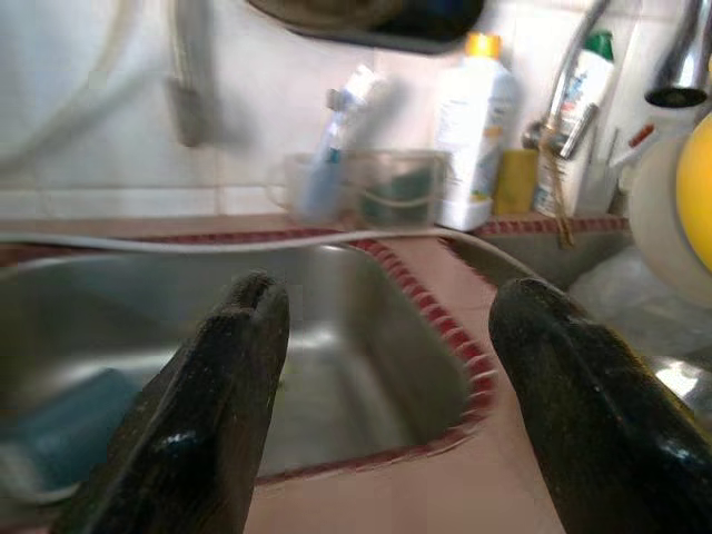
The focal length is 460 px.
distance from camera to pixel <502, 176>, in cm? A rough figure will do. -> 63 cm
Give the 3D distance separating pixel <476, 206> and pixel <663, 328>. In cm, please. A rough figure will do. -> 28 cm
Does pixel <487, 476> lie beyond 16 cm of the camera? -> yes
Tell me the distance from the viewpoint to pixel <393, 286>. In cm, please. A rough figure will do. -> 45 cm
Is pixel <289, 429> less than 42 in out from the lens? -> yes
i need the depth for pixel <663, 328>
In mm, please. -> 558 mm
